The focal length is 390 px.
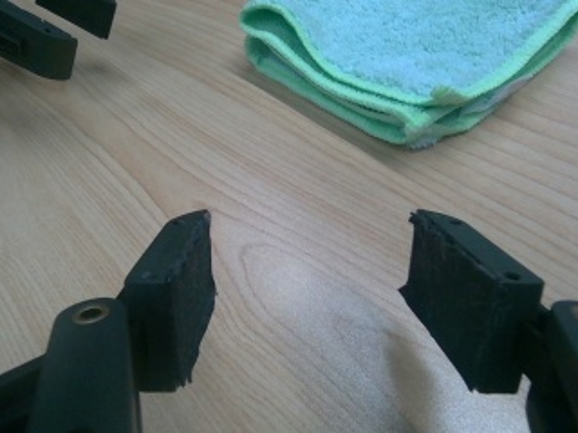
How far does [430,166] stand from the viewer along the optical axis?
0.16 metres

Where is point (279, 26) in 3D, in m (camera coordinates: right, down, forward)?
(-0.005, -0.094, 0.193)

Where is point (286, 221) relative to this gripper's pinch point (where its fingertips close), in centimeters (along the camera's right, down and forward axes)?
(-0.7, -0.5, 4.0)

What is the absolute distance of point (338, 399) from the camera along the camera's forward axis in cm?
11.1

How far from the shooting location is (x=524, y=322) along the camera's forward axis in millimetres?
64

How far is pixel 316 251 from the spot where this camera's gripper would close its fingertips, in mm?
31

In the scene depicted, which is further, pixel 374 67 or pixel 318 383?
pixel 374 67

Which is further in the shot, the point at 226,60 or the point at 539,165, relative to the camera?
the point at 226,60

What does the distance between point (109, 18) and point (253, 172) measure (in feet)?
0.43

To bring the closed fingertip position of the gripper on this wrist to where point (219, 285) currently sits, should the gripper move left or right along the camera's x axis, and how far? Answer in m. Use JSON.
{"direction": "left", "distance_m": 0.030}

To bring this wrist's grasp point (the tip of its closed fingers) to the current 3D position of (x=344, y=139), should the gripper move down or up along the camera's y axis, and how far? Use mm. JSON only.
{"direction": "up", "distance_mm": 41}

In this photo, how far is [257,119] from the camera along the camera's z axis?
0.631 feet

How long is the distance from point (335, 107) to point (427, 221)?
0.11 m

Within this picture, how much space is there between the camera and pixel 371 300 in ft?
0.42

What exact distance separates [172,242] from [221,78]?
0.542 ft

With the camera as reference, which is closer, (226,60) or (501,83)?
(501,83)

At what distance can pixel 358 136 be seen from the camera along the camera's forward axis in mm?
178

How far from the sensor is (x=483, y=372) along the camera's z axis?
67 mm

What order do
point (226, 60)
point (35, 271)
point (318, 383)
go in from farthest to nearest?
point (226, 60), point (35, 271), point (318, 383)

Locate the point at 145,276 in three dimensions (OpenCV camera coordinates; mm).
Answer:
(-24, 10, 66)

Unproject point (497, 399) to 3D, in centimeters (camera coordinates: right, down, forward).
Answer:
(5.6, 5.0, 10.7)

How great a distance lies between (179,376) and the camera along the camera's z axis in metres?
0.07

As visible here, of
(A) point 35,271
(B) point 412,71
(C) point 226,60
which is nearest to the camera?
(A) point 35,271

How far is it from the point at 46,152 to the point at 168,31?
0.400 ft

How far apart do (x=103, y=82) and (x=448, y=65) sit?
0.19m

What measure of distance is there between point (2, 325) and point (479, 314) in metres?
0.15

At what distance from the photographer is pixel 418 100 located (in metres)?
0.15
